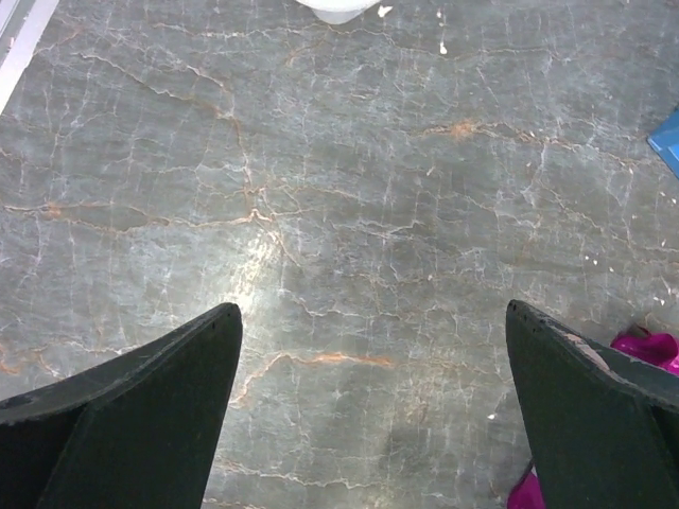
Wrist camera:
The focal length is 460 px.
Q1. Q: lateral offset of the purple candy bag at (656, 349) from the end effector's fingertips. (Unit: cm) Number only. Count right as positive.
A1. +18.5

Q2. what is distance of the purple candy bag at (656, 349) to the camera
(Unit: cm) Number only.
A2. 29.8

